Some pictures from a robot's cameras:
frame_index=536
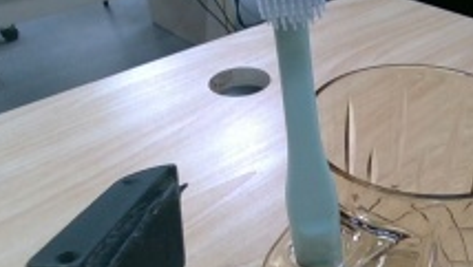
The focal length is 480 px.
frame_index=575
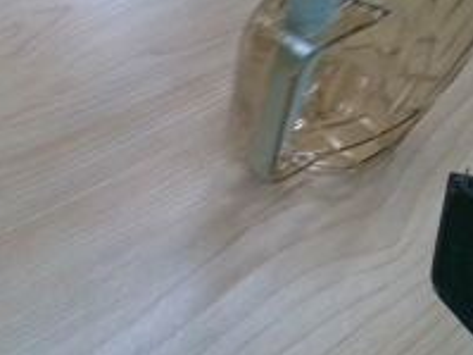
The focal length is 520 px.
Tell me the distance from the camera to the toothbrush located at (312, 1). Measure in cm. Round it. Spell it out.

thirteen centimetres

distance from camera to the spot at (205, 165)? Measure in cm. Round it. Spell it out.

twenty-two centimetres

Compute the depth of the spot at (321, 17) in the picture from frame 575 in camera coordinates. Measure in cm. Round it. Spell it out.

thirteen centimetres

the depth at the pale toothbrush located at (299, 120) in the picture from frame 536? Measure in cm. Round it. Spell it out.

ten centimetres

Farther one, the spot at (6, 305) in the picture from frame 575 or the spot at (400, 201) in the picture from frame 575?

the spot at (400, 201) in the picture from frame 575

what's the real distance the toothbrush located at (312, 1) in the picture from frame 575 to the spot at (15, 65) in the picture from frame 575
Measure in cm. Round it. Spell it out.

fifteen centimetres

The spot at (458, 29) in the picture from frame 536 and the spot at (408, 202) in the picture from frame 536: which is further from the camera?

the spot at (458, 29) in the picture from frame 536

